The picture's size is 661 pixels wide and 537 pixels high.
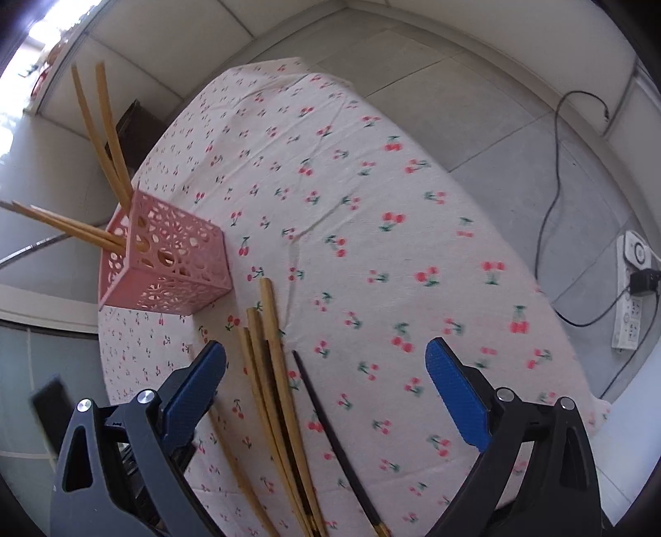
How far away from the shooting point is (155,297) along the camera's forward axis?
0.169 m

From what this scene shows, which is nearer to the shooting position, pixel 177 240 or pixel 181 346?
pixel 177 240

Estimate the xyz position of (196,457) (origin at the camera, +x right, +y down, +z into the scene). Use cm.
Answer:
(-14.5, 20.6, 20.1)

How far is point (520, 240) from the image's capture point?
1.099 feet

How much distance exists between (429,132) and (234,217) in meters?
0.432

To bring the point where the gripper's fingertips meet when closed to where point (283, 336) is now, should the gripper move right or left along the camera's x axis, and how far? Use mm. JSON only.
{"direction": "left", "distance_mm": 33}

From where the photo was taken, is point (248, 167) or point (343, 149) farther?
point (248, 167)

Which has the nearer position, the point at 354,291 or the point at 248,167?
the point at 354,291

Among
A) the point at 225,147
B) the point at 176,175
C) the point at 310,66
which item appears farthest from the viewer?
the point at 310,66

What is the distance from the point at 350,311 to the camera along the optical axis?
0.546 feet

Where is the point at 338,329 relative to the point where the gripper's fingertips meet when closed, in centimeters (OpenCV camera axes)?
(0.7, 0.1, 3.8)

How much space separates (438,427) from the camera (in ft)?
0.417

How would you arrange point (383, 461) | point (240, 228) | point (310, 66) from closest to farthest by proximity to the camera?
point (383, 461)
point (240, 228)
point (310, 66)

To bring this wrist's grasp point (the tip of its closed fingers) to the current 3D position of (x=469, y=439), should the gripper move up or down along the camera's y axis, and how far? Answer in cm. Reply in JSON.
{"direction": "down", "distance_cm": 2.0}

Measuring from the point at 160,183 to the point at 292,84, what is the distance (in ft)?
0.779

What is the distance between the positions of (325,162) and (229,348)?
176mm

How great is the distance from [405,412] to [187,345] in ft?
0.695

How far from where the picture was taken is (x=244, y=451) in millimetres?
179

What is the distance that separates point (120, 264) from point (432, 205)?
255mm

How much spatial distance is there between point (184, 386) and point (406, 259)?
140 mm

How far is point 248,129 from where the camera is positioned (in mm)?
250

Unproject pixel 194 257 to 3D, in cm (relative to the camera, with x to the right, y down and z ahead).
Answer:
(-10.3, -1.2, 18.1)

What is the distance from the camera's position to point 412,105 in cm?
45.9

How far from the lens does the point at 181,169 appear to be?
11.23 inches

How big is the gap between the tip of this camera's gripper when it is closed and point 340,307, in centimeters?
4.3

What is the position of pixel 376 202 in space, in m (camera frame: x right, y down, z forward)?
(0.036, -0.050, 0.172)

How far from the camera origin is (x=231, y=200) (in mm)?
234
